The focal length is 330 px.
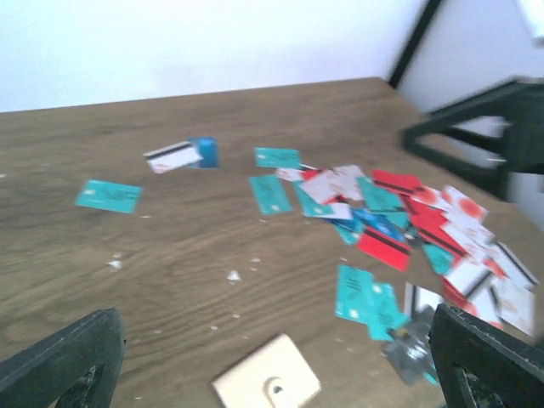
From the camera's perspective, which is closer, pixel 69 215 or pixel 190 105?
pixel 69 215

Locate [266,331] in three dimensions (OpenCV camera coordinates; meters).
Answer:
(-0.012, 0.164, 0.436)

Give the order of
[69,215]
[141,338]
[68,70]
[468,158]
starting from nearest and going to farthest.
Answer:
[141,338] < [69,215] < [68,70] < [468,158]

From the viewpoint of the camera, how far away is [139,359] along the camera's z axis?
38.9 cm

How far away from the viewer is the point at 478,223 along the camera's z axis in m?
0.636

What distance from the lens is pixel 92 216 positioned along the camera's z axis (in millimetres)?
497

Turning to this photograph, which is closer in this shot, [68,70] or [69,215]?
[69,215]

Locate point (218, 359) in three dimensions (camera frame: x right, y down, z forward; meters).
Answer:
(-0.069, 0.187, 0.404)

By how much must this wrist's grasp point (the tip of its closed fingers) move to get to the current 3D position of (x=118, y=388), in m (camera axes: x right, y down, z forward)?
(-0.175, 0.168, 0.271)

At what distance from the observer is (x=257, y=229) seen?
0.537 metres

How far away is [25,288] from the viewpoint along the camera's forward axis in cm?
41.5

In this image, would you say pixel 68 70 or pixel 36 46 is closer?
pixel 36 46

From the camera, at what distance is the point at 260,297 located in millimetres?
465

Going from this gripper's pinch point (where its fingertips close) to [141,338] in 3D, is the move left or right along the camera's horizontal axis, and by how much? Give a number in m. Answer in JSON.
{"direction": "left", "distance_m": 0.164}

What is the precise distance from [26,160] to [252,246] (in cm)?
39.9

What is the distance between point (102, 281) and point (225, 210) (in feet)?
0.679

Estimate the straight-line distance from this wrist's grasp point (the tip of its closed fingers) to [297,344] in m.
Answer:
0.369

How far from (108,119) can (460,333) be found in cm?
69.5

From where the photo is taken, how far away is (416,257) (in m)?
0.559

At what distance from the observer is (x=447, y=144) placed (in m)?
0.794

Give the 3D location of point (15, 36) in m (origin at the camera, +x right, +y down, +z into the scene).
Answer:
(-0.414, -0.272, 0.526)

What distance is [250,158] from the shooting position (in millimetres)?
637

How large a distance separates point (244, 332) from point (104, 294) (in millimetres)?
188

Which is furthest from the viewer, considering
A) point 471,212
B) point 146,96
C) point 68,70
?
point 146,96

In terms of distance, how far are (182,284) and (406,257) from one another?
14.22 inches

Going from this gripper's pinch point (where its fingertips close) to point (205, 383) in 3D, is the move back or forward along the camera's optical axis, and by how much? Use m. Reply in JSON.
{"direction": "forward", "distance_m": 0.290}

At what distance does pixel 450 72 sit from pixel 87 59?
0.812 metres
